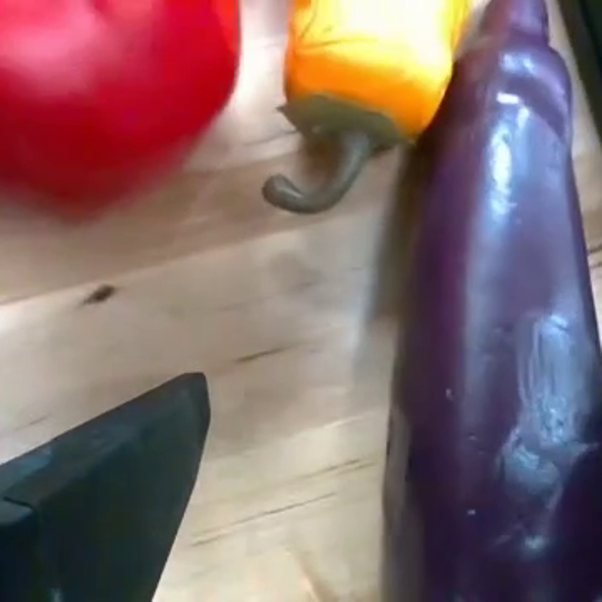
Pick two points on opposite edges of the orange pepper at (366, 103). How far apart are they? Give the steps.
Real size ≈ 2.8 cm
Edges: (284, 91), (433, 114)
Size in the image = √((433 − 284)² + (114 − 91)²) = 151 px
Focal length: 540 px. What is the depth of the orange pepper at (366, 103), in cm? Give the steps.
Depth = focal length × real size ÷ size in the image = 540 × 2.8 ÷ 151 = 10.0 cm
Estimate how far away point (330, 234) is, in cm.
12.2
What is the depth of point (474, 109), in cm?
10.0
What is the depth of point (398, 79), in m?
0.097
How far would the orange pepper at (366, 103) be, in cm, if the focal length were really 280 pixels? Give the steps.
Depth = focal length × real size ÷ size in the image = 280 × 2.8 ÷ 151 = 5.2 cm
